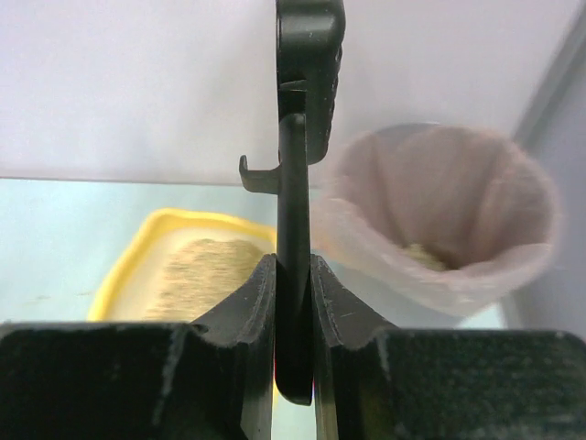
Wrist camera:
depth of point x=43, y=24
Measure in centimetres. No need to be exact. Approximately 54 centimetres.
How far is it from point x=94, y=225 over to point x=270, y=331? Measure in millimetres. My estimate is 735 millimetres.
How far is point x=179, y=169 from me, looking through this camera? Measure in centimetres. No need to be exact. It's 77 centimetres away.
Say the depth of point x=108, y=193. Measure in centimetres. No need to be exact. It's 76 centimetres away.
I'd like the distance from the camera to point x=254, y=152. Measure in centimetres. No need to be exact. It's 72 centimetres away.
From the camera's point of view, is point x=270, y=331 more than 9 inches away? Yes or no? no
